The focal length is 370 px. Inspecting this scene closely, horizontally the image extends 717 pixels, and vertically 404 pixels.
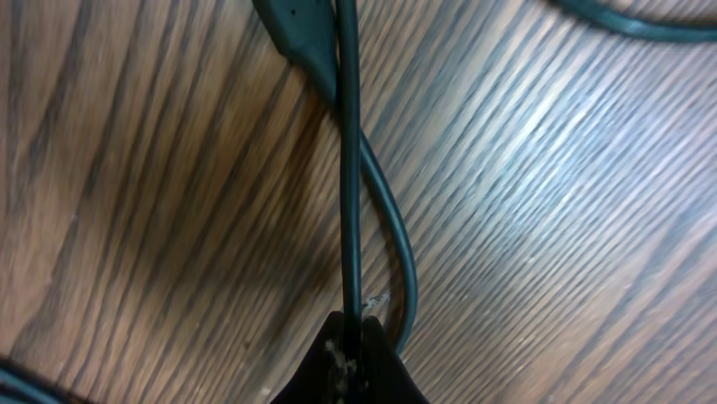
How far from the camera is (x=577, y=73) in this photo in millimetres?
84

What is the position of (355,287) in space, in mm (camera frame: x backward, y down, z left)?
(-94, 22, 1)

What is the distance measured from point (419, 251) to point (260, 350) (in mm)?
62

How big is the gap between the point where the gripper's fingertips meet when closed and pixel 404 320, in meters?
0.023

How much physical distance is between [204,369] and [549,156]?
0.408 ft

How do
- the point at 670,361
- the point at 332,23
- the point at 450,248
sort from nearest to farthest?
the point at 332,23
the point at 450,248
the point at 670,361

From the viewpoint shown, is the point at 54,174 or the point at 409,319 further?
the point at 409,319

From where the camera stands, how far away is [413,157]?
0.299ft

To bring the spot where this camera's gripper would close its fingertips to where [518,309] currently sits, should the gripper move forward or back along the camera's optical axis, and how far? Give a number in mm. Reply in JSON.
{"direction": "forward", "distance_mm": 20}

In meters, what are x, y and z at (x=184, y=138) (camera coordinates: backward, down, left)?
(-0.086, -0.015, 0.042)

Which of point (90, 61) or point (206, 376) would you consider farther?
point (206, 376)

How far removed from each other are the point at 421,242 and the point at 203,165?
6.1cm

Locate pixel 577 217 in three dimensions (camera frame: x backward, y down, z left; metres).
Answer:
(-0.101, 0.004, -0.061)

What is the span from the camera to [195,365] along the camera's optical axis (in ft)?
0.393

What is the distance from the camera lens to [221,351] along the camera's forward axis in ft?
0.386

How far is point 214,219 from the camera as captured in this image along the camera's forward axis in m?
0.096

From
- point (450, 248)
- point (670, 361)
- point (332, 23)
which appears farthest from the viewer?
point (670, 361)

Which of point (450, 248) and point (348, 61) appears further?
point (450, 248)

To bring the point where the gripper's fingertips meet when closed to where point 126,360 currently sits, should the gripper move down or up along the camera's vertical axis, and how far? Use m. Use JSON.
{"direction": "down", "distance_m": 0.018}

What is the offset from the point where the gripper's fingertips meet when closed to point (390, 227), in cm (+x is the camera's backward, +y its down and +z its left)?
(-0.2, -2.7, -0.9)

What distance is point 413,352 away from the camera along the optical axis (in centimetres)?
12.2

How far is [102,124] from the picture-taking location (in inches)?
3.30

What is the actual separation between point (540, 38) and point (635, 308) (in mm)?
94

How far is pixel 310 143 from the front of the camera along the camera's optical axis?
0.289 ft

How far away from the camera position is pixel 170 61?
0.079 m

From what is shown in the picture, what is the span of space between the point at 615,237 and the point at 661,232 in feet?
0.044

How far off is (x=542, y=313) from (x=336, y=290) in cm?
6.7
